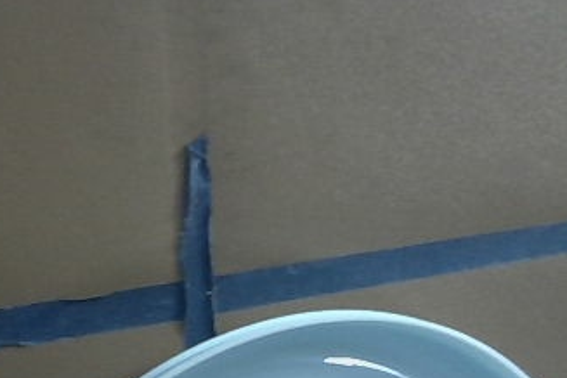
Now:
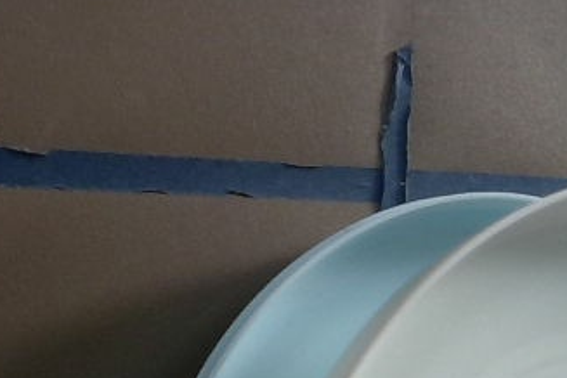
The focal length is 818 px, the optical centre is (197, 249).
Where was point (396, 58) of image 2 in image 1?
[188, 153]
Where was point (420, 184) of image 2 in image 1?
[230, 289]
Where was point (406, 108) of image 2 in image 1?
[205, 208]
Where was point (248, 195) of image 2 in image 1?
[25, 344]
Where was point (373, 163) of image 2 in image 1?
[171, 278]
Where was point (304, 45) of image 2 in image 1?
[72, 160]
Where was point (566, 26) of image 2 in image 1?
[392, 77]
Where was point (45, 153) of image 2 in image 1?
out of view
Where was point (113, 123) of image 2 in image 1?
out of view
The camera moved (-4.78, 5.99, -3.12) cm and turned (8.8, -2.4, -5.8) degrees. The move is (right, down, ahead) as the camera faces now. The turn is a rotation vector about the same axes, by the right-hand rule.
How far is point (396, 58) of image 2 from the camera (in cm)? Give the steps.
Match in image 1: (188, 153)
Lens distortion: small
With the camera's turn undone = (188, 153) rotated by (-8.8, 2.4, 5.8) degrees = (226, 280)
Parallax in y = 280 − 58 = 222 px
Pixels from centre = 280 − 249 = 31 px
Depth = (focal length × move down − pixels from centre × move ahead) ÷ parallax = (818 × 5.99 − 31 × (-3.12)) ÷ 222 = (4899.82 − (-96.72)) ÷ 222 = 4996.54 ÷ 222 = 22.5 cm
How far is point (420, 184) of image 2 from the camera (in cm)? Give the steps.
Match in image 1: (230, 289)
Lens distortion: small
With the camera's turn undone = (230, 289) rotated by (-8.8, 2.4, 5.8) degrees = (255, 422)
Parallax in y = 422 − 184 = 238 px
Pixels from centre = 422 − 249 = 173 px
Depth = (focal length × move down − pixels from centre × move ahead) ÷ parallax = (818 × 5.99 − 173 × (-3.12)) ÷ 238 = (4899.82 − (-539.76)) ÷ 238 = 5439.58 ÷ 238 = 22.9 cm
